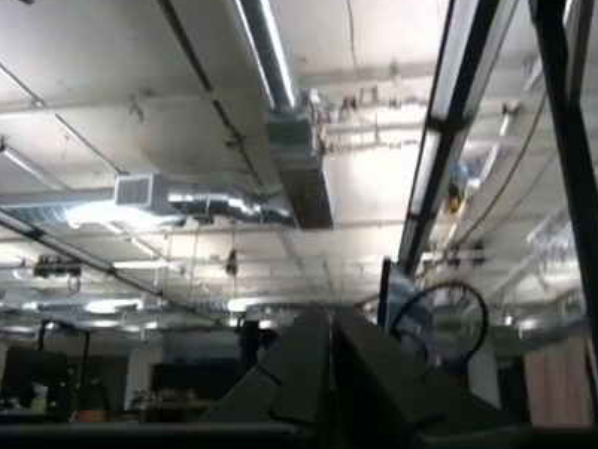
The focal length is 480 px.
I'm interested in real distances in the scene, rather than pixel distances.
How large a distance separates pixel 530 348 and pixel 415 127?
3.272 m

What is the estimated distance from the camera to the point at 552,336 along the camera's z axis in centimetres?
503.5

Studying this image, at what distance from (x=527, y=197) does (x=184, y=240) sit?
123.03 inches

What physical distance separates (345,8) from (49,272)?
428.4 cm

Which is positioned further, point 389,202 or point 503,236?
point 503,236

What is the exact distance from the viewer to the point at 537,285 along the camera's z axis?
4.855m

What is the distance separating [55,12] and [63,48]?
24.7 centimetres

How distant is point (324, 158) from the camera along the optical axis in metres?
3.491

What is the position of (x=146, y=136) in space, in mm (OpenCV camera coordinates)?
(-1066, -613, 3367)

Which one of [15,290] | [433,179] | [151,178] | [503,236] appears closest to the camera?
[433,179]

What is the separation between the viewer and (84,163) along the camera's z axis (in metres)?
3.662

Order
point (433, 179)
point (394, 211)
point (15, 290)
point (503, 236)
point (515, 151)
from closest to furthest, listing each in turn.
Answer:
point (433, 179), point (515, 151), point (394, 211), point (503, 236), point (15, 290)

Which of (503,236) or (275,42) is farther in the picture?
(503,236)

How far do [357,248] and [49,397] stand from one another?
3.090 metres

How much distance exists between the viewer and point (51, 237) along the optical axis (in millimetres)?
4300

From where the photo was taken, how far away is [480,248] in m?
4.670

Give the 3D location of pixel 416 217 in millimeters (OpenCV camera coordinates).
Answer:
(825, -50, 3426)

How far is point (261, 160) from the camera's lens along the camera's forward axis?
3628 mm

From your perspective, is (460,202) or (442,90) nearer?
(442,90)

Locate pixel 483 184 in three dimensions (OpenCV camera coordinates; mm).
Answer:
(1434, -311, 3799)

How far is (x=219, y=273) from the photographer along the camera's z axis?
521.7 cm

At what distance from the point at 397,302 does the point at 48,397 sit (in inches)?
152.83

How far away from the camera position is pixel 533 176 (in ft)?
11.988
